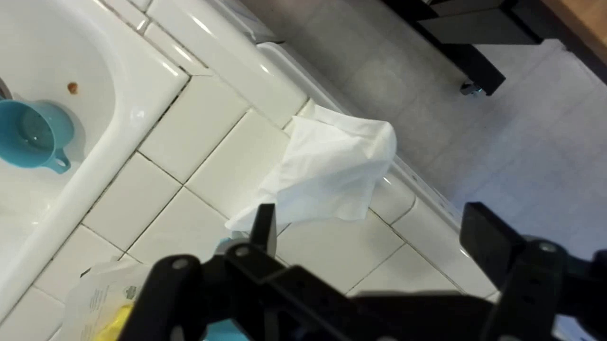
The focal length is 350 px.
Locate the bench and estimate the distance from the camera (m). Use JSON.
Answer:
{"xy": [138, 199], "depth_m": 0.366}

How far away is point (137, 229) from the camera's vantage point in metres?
0.38

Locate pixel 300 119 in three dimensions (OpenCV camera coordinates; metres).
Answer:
(-0.005, -0.049, 0.316)

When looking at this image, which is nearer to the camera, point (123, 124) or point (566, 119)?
point (123, 124)

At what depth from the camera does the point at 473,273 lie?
1.293 ft

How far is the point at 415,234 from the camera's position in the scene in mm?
378

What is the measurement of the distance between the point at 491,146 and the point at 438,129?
216 millimetres

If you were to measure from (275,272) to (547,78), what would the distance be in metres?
1.45

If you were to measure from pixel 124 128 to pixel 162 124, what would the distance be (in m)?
0.04

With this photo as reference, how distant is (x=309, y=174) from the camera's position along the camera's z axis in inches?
11.71

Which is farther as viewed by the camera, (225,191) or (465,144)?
(465,144)

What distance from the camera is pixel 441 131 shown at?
127.7 cm

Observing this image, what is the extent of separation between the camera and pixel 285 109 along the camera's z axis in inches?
12.89

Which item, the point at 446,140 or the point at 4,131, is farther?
the point at 446,140

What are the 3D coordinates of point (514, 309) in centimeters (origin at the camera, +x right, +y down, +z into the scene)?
(4.8, 3.1, 7.9)

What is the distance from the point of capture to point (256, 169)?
0.35m

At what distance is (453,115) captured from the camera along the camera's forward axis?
125.8 centimetres

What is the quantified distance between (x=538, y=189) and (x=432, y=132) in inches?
19.84
